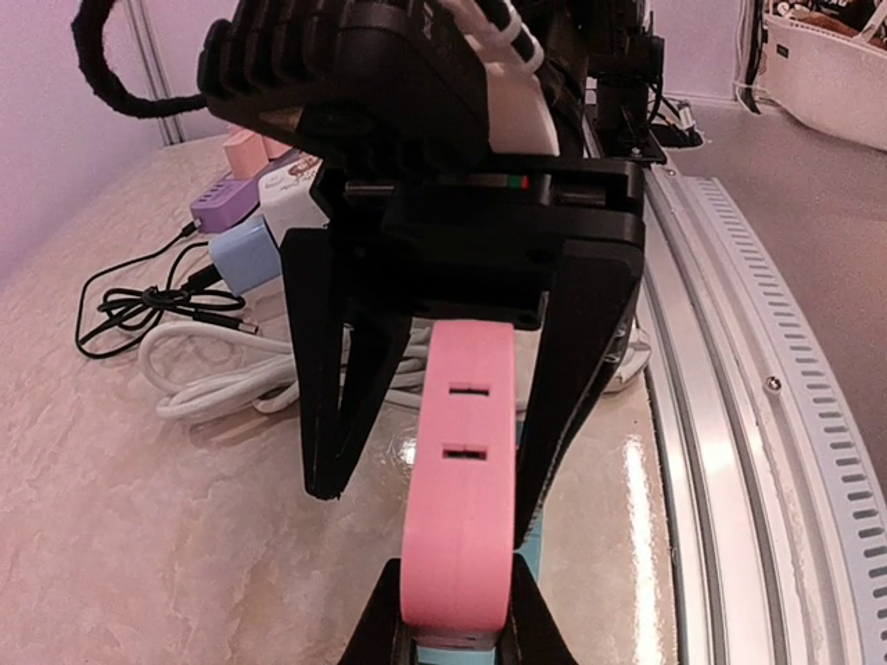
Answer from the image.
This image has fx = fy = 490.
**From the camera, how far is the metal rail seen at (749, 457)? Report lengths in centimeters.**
21.1 centimeters

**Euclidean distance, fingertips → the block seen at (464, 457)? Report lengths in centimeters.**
3.5 centimeters

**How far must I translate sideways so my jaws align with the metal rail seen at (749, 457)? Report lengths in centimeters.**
right 15.4 centimeters

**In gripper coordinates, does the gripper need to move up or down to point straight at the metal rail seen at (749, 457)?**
down

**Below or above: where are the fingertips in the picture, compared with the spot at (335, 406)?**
below

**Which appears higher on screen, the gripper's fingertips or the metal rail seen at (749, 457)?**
the metal rail seen at (749, 457)

